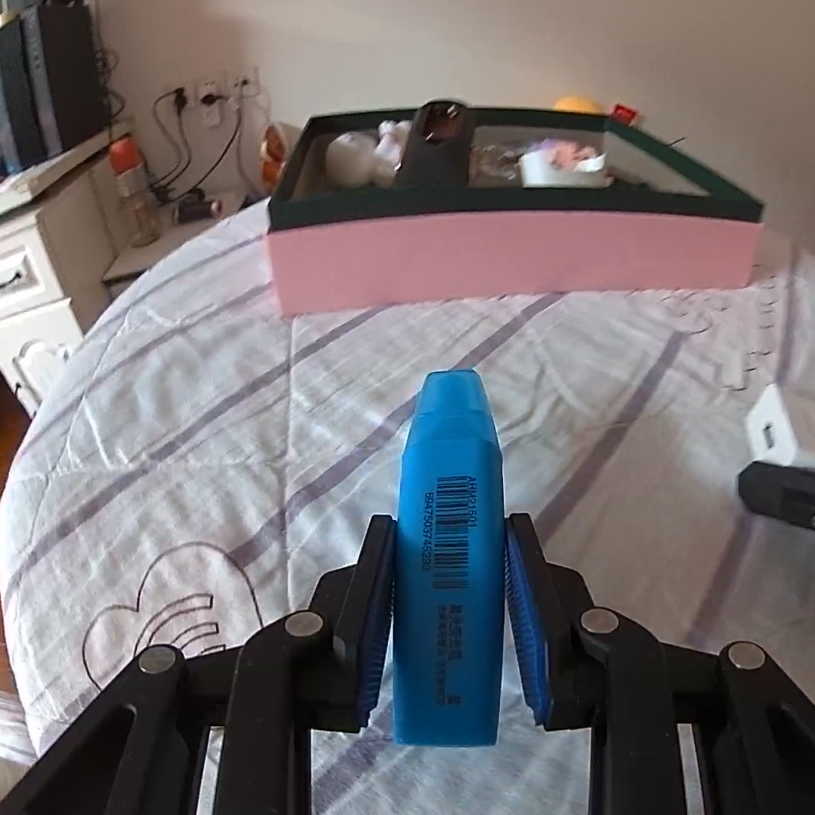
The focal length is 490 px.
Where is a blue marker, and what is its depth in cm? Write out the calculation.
Location: (451, 557)
Edges: (396, 556), (505, 560)
Apparent span = sqrt((505 - 396)^2 + (560 - 556)^2) = 109 px
Physical span ≈ 2.4 cm
Depth = focal length * physical span / apparent span = 490 * 2.4 / 109 = 10.8 cm
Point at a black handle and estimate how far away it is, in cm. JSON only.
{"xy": [433, 145], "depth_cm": 27.6}
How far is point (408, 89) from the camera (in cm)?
110.0
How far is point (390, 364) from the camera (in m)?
0.206
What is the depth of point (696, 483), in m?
0.160
